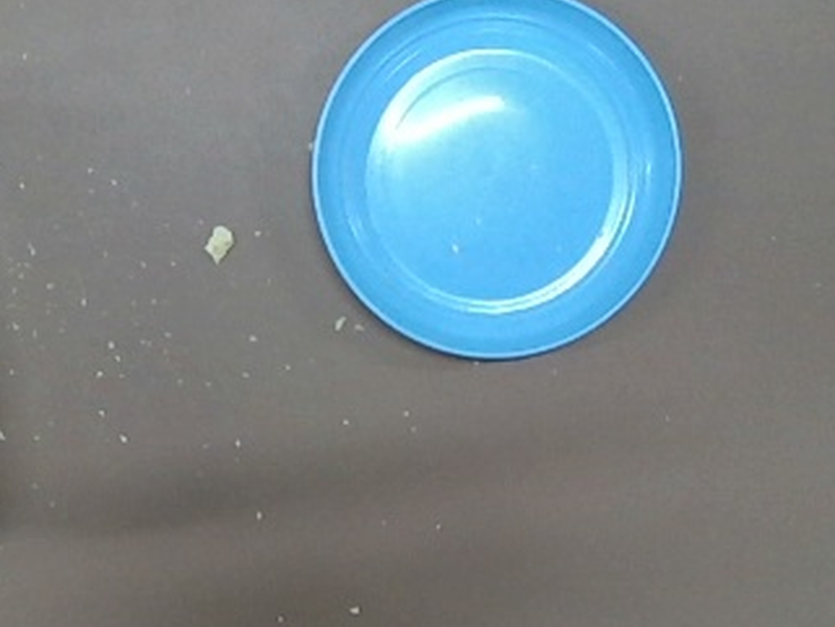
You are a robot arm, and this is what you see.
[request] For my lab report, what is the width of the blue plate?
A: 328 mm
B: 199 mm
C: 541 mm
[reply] B
